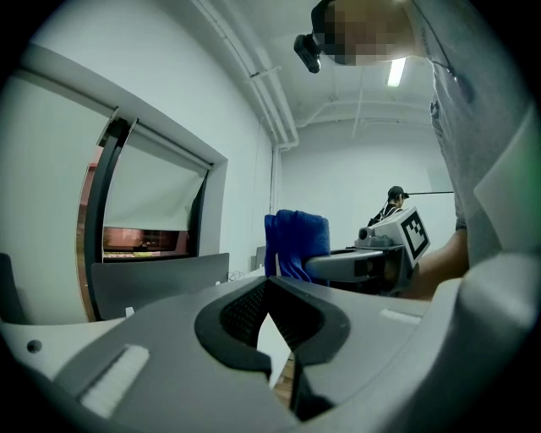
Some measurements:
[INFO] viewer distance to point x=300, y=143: 2.17 meters.
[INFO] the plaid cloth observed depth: No plaid cloth in view.
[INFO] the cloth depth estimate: 0.14 meters.
